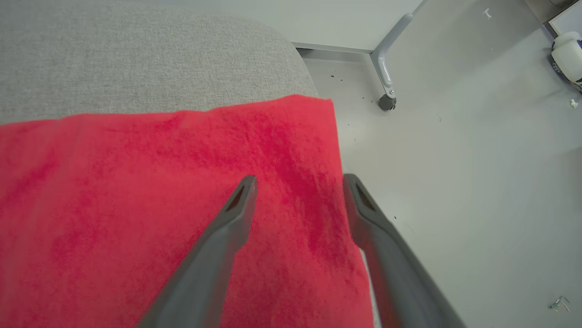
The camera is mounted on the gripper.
**Question:** The spot at pixel (492, 101) is how far from the camera in millimeters?
**Answer:** 1122 mm

**Question:** At which pixel can you see a small caster wheel, and how far away, in millimeters?
**Answer:** (386, 104), 850 mm

